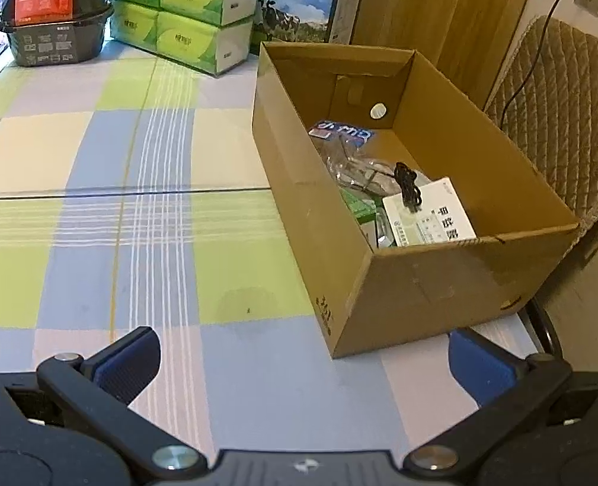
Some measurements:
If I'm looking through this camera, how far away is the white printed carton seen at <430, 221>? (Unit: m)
About 0.398m.
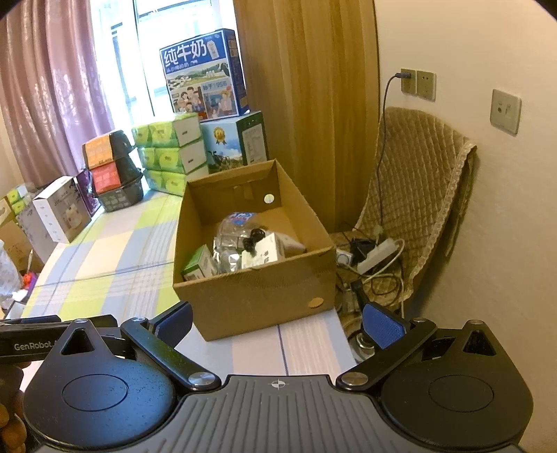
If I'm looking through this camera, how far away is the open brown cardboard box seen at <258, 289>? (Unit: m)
About 0.334m.
